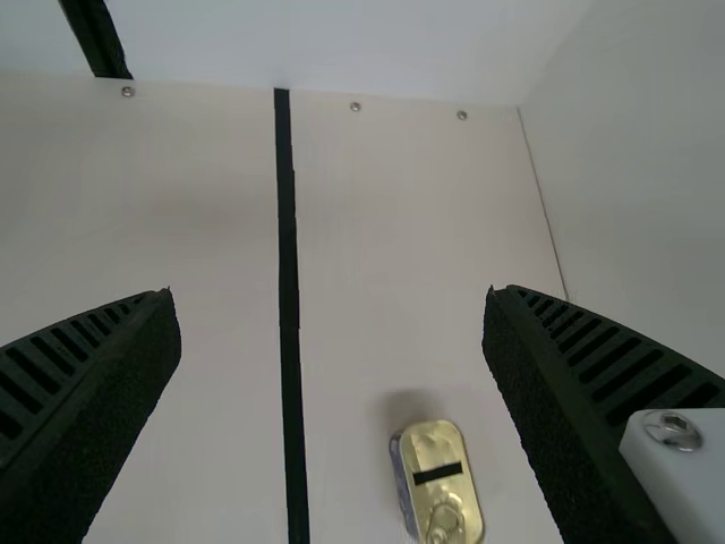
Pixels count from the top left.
depth difference (the spot at 500,204 farther than the spot at 245,393) (centimeters) ... 13.5
depth difference (the spot at 145,121 farther than the spot at 230,440) (centimeters) ... 9.7
the spot at 245,393 distance from the spot at 105,255 (centimeters) ... 18.7
